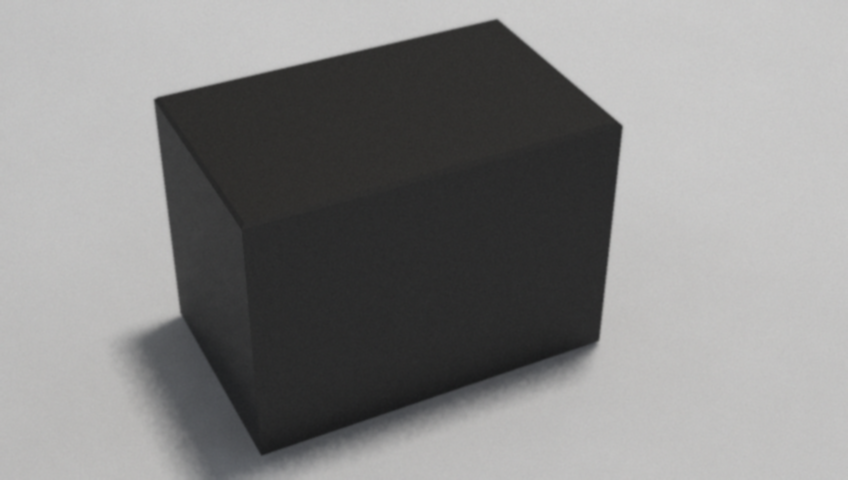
- Determine whether the box at pixel (386, 225) is located at a distance greater than 160 millimeters from the camera. Return JSON.
- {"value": true}
- Distance of the box at pixel (386, 225) relative to the point at (781, 211)? I need it in millimeters. Return JSON.
- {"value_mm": 129}
- The point at (572, 243) is less than 590 millimeters from camera, true? Return JSON.
- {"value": true}
- please estimate depth for the point at (183, 232)
I need it in millimeters. Return JSON.
- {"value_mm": 278}
- the depth at the point at (781, 211)? I need it in millimeters. Return JSON.
- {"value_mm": 338}
- Report the point-to-point distance between the point at (785, 263) and the point at (394, 131). I need it in millimeters. Return JSON.
- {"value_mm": 112}
